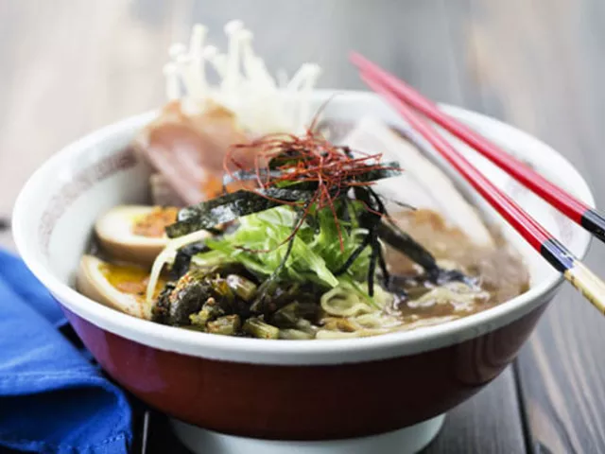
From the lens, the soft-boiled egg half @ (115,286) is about 52 centimetres away.
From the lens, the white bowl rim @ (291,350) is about 42 centimetres away.
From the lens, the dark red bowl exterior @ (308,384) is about 43 centimetres away.
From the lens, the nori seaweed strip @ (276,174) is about 51 centimetres away.
